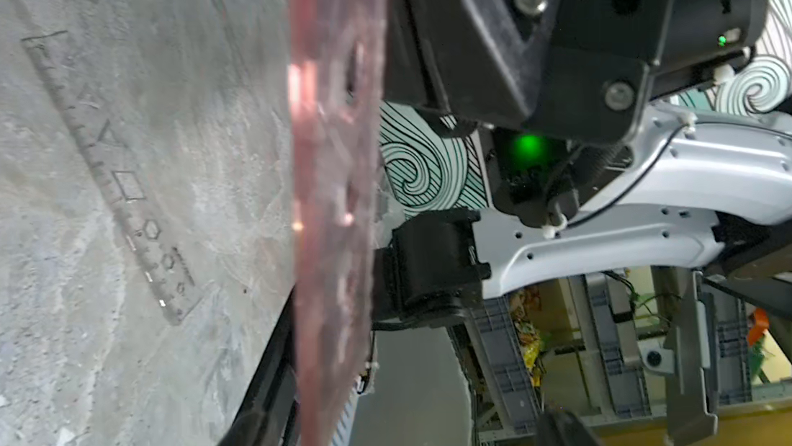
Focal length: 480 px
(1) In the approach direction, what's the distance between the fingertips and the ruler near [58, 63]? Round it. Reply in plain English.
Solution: The ruler lies ahead of the gripper tips, along the gripper axis, by 18 cm.
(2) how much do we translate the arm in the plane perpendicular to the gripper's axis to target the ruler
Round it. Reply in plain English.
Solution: Aiming the tool tip at the ruler without moving forward requires 18 cm left and 2 cm up.
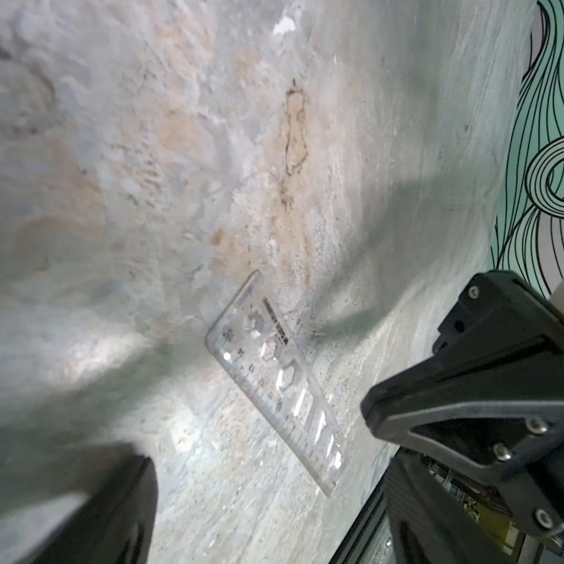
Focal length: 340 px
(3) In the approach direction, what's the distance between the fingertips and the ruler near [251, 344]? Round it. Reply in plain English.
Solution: The ruler lies ahead of the gripper tips, along the gripper axis, by 4 cm.
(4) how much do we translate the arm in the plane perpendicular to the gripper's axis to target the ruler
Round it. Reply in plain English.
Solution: Aiming the tool tip at the ruler without moving forward requires 1 cm left and 1 cm up.
